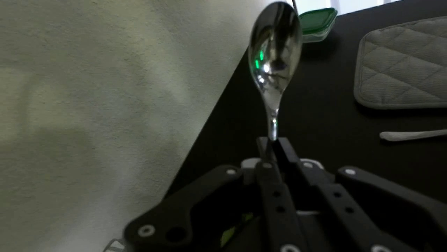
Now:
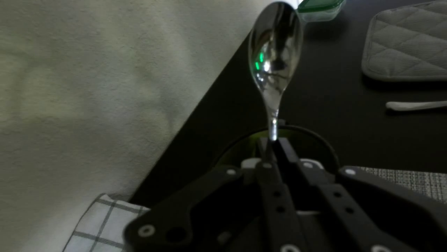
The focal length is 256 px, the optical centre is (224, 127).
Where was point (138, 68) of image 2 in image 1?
[139, 112]
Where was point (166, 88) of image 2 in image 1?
[166, 126]
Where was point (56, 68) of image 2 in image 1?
[61, 129]
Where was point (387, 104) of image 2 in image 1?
[381, 134]
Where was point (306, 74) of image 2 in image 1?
[301, 100]
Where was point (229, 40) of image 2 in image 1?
[224, 66]
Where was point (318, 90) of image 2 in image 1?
[314, 118]
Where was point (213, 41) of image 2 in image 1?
[209, 71]
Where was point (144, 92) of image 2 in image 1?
[146, 134]
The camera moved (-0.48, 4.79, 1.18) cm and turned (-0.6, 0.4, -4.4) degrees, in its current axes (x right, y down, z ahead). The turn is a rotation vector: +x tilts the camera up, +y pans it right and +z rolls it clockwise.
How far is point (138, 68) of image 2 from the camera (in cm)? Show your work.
Same point in image 1: (139, 112)
Lens distortion: small
Without the rotation = (139, 112) rotated by (0.6, -0.4, 4.4) degrees = (138, 103)
Disparity in y = 103 - 68 = 35 px
Pixels from centre = 103 - 127 = -24 px
Depth = (focal length × move down - pixels from centre × move ahead) / disparity = (256 × 4.79 - (-24) × 1.18) / 35 = (1226.24 - (-28.32)) / 35 = 1254.56 / 35 = 35.8 cm
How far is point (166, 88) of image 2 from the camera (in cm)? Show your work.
Same point in image 1: (166, 126)
Lens distortion: small
Without the rotation = (166, 126) rotated by (0.6, -0.4, 4.4) degrees = (164, 119)
Disparity in y = 119 - 88 = 31 px
Pixels from centre = 119 - 127 = -8 px
Depth = (focal length × move down - pixels from centre × move ahead) / disparity = (256 × 4.79 - (-8) × 1.18) / 31 = (1226.24 - (-9.44)) / 31 = 1235.68 / 31 = 39.9 cm
